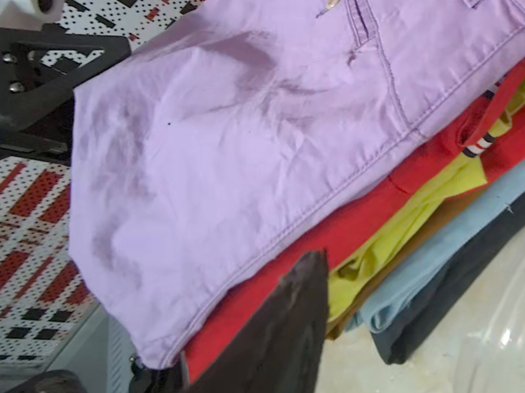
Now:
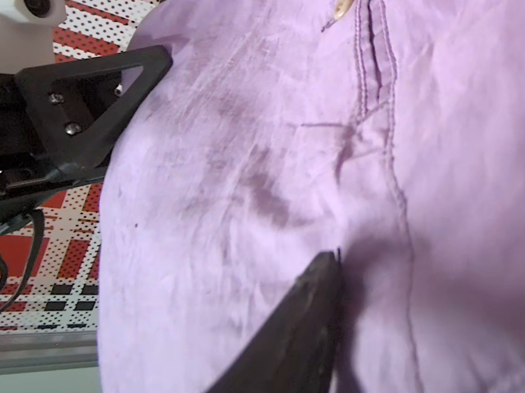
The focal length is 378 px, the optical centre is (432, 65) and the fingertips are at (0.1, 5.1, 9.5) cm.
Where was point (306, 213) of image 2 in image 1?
[327, 87]
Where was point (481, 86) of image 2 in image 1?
[428, 15]
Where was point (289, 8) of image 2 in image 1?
[279, 8]
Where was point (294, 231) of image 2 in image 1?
[319, 94]
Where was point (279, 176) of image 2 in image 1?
[301, 83]
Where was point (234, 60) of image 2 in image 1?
[236, 42]
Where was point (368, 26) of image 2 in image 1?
[356, 7]
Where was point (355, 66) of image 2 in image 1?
[350, 27]
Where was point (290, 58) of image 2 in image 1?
[291, 36]
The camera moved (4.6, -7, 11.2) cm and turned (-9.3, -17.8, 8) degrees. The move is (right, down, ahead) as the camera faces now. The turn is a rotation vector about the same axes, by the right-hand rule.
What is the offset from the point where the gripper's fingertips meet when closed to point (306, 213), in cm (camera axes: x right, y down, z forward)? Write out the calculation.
Same point in image 1: (327, 87)
Lens distortion: small
With the camera's turn undone = (327, 87) rotated by (9.3, 17.8, -8) degrees = (446, 31)
Disparity in y = 31 - 213 = -182 px
Pixels from centre = 31 - 65 = -34 px
Depth = (focal length * move down - pixels from centre * move ahead) / disparity = (378 * (-7) - (-34) * 11.2) / (-182) = (-2646 - (-380.8)) / (-182) = -2265.2 / (-182) = 12.4 cm
Right of the camera: about -4.2 cm
Down from the camera: about 4.6 cm
Offset = (right, down, depth) - fingertips = (-4.2, 4.6, 12.4) - (0.1, 5.1, 9.5) = (-4.3, -0.5, 2.9) cm
Is that point where the fingertips would close? no
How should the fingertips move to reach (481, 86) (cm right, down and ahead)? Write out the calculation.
Same point in image 1: (428, 15)
Lens distortion: small
With the camera's turn undone = (428, 15) rotated by (9.3, 17.8, -8) degrees = (539, -61)
Disparity in y = -61 - 86 = -147 px
Pixels from centre = -61 - 65 = -126 px
Depth = (focal length * move down - pixels from centre * move ahead) / disparity = (378 * (-7) - (-126) * 11.2) / (-147) = (-2646 - (-1411.2)) / (-147) = -1234.8 / (-147) = 8.4 cm
Right of the camera = (x - centre x) * depth / focal length = (481 - 432) * 8.4 / 378 = 1.1 cm
Down from the camera = (y - centre y) * depth / focal length = (86 - 65) * 8.4 / 378 = 0.5 cm
Offset = (right, down, depth) - fingertips = (1.1, 0.5, 8.4) - (0.1, 5.1, 9.5) = (1.0, -4.6, -1.1) cm
Is that point where the fingertips would close? no
